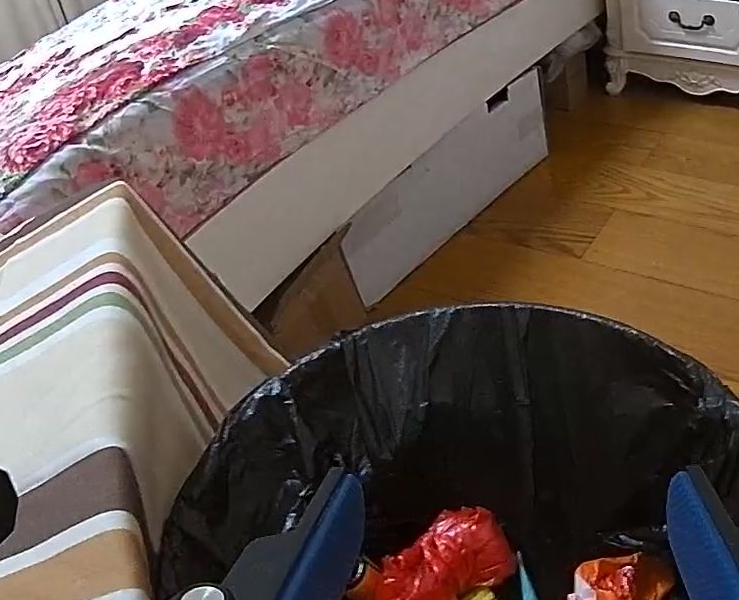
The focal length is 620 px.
From the camera's point of view, is the spot at (243, 202) more than 70 inches away? Answer yes or no. no
How much distance separates the camera from the spot at (542, 120), in inches? Number only. 56.0
I need to know which is nearer the camera, the spot at (75, 272) or the spot at (126, 563). spot at (126, 563)
Verify: the spot at (736, 115) has smaller depth from the camera than the spot at (211, 252). Answer yes or no. no
